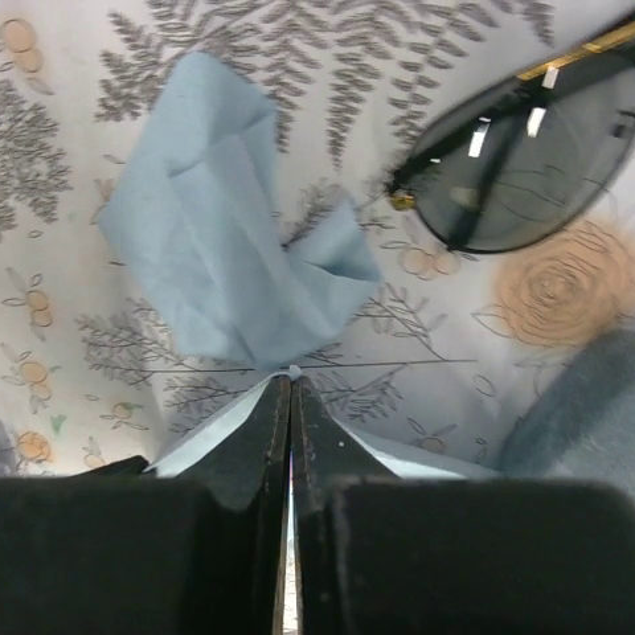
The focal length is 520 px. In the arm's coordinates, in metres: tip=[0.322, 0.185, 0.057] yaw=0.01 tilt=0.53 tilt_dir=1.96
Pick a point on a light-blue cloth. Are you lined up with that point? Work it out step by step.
Light-blue cloth: pixel (188, 221)
Spot straight below the gripper: (310, 343)
Gap right in the image ~ -0.044 m
Gap up in the image ~ 0.040 m
Image right, in the arm's axes = (cos(yaw), sin(yaw)) = (cos(0.01), sin(0.01)) = (1.000, 0.010)
Image up, in the arm's axes = (-sin(yaw), cos(yaw)) = (-0.010, 1.000)
Move = gap right * image right + gap up * image up = -0.044 * (1.000, 0.010) + 0.040 * (-0.010, 1.000) = (-0.044, 0.040) m
New position = tip + move = (0.322, 0.185) + (-0.044, 0.040) = (0.278, 0.225) m
Distance to move = sqrt((-0.044)**2 + 0.040**2) = 0.059 m
Lined up (within 0.02 m)? 0.059 >= 0.02, so no
